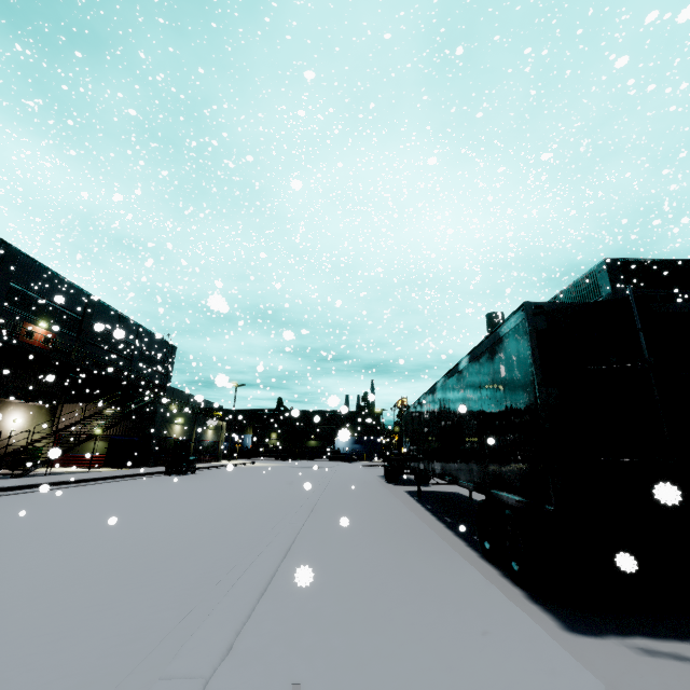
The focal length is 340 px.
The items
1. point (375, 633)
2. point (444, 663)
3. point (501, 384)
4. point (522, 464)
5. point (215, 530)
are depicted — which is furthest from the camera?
point (215, 530)

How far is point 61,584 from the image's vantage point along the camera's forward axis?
14.4 feet

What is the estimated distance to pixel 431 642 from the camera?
2.66 metres

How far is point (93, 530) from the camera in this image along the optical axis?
729cm

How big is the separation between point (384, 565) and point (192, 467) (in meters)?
23.9

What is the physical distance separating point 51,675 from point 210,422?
40.5 m

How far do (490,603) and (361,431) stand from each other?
3052 inches

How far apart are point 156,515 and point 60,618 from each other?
244 inches

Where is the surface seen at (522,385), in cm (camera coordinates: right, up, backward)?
(260, -59, -506)

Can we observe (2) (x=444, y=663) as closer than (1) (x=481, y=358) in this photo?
Yes

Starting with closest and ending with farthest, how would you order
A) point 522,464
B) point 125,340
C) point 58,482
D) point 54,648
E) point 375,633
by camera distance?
point 375,633
point 54,648
point 522,464
point 58,482
point 125,340

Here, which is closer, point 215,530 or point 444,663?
point 444,663

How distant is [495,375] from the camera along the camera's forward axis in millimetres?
6074

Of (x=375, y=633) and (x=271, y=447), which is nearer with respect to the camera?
(x=375, y=633)

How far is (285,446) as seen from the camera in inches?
2753

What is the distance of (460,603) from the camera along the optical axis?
339cm

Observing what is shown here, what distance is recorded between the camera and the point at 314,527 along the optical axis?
6680 millimetres

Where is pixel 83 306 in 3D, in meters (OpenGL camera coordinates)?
(-23.61, 3.46, -31.16)

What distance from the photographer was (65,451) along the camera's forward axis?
19.8 m

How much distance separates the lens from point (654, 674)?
311cm

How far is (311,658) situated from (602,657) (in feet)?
9.92

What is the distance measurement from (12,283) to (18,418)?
9818mm

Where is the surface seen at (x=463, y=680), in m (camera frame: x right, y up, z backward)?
(0.76, -2.17, -2.23)
